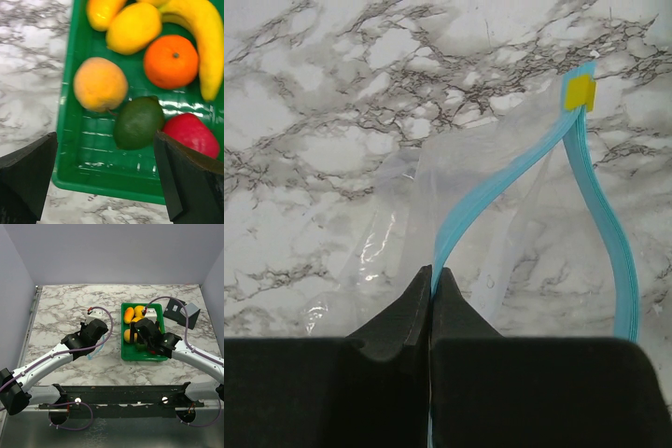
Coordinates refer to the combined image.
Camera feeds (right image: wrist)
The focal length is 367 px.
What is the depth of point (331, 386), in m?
0.033
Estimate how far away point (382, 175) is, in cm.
36.8
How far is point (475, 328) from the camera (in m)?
0.084
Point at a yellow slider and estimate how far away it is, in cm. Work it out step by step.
Position in the image: (579, 90)
Endpoints: (579, 106), (582, 75)
Span in pixels = √((582 − 579)² + (106 − 75)²) = 31 px
Physical span ≈ 1.2 cm
Distance = focal length × physical span / span in pixels = 367 × 1.2 / 31 = 14.2 cm
